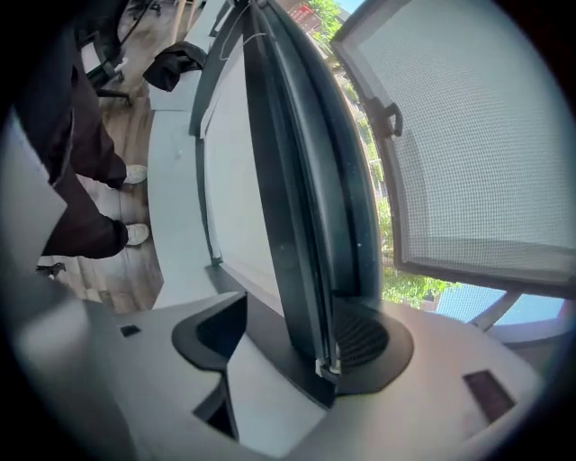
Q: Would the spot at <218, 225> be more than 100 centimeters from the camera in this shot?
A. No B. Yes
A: A
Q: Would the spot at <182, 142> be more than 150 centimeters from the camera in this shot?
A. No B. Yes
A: A
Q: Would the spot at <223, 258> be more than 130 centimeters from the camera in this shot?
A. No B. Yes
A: A
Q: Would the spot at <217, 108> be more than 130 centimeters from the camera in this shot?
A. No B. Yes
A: A
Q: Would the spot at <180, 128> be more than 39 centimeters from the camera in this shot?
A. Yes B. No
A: A
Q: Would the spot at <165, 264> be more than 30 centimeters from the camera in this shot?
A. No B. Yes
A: B
